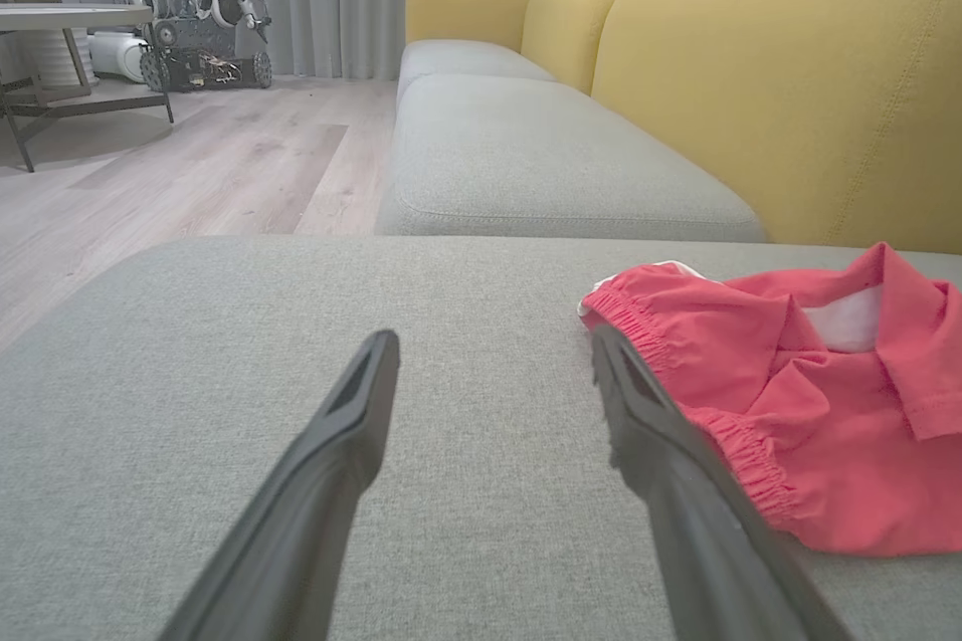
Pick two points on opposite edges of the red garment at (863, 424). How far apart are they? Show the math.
Actual size ≈ 13.8 cm
Edges: (850, 267), (875, 554)
Apparent size = sqrt((875 - 850)^2 + (554 - 267)^2) = 288 px
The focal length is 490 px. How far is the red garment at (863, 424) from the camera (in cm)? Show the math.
Depth = focal length * actual size / apparent size = 490 * 13.8 / 288 = 23.5 cm
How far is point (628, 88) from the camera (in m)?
1.283
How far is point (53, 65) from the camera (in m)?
2.421
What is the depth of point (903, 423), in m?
0.238
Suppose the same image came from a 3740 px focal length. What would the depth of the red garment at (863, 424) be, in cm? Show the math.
Depth = focal length * actual size / apparent size = 3740 * 13.8 / 288 = 179.2 cm
